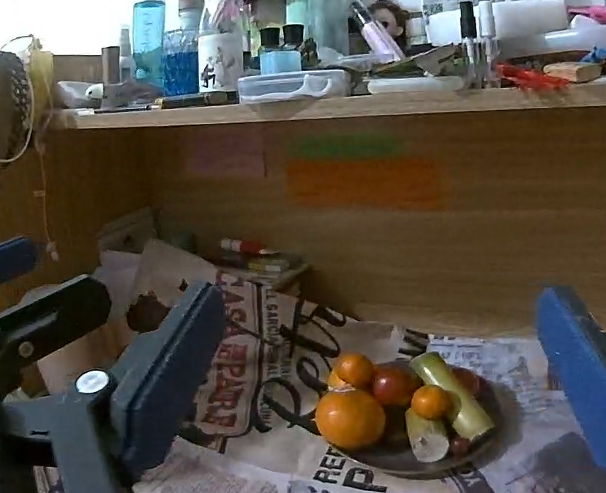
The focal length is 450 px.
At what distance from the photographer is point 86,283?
0.470 ft

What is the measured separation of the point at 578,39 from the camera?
0.27 meters

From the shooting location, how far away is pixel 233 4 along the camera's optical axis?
15.14 inches

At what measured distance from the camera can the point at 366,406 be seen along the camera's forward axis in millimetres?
407

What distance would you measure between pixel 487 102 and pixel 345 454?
0.33 meters

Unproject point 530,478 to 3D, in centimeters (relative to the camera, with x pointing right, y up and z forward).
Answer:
(19.5, -22.5, 34.1)

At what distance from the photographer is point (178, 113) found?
0.39 meters

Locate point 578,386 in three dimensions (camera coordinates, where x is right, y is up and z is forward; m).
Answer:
(0.057, -0.033, 0.081)

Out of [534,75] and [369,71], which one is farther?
[369,71]

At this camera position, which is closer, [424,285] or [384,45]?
[384,45]

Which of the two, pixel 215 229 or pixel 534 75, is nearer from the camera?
pixel 534 75

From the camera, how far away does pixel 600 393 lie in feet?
0.23

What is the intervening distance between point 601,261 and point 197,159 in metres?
0.57

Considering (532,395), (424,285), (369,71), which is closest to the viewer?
(369,71)

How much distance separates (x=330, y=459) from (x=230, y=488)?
10.4 centimetres

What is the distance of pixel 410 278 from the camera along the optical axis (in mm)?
574

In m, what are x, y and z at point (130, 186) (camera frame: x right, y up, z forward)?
(-0.276, 0.086, 0.681)

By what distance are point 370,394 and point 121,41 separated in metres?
0.49

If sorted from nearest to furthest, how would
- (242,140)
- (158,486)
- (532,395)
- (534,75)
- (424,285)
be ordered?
(534,75) → (158,486) → (532,395) → (424,285) → (242,140)

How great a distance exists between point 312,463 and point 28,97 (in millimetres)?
503

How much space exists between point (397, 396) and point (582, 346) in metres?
0.36

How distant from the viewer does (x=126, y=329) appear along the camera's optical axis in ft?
1.93

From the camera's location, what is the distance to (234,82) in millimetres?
395
